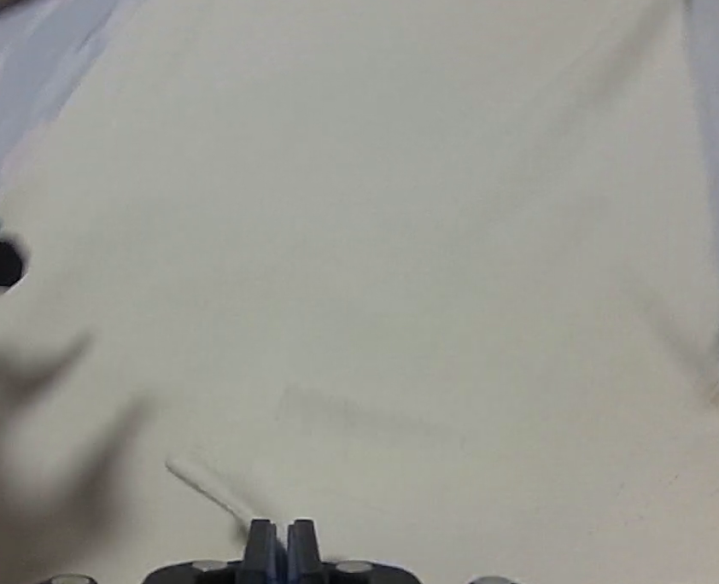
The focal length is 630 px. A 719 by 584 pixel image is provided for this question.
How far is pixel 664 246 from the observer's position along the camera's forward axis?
22.9 centimetres

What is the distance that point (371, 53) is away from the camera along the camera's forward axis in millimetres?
341

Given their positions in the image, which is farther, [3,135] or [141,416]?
[3,135]

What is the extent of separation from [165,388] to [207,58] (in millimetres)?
232

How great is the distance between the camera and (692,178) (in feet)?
0.80

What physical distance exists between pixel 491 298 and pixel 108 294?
17.4 cm

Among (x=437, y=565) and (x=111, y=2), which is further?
(x=111, y=2)

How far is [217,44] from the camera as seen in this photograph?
0.39 m

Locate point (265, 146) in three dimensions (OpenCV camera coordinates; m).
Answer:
(-0.045, -0.074, 0.317)

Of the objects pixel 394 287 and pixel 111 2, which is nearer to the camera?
pixel 394 287

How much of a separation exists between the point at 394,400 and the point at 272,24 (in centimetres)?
27.5

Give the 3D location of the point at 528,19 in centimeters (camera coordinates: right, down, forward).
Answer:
(9.5, -15.3, 32.7)

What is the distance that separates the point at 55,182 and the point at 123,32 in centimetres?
16.0

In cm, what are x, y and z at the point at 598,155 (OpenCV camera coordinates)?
(10.3, -6.1, 26.2)

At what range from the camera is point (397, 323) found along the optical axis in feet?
0.79

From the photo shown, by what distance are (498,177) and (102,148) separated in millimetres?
234

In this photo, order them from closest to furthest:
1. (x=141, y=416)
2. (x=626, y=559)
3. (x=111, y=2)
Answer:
(x=626, y=559)
(x=141, y=416)
(x=111, y=2)

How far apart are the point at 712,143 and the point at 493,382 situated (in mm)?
155

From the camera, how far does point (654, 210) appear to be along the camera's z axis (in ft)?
0.79

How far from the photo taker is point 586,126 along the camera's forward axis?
27.3 centimetres

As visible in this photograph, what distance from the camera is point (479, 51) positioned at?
1.048 ft

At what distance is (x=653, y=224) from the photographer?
0.24m

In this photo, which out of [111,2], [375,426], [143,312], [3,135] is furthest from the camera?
[111,2]
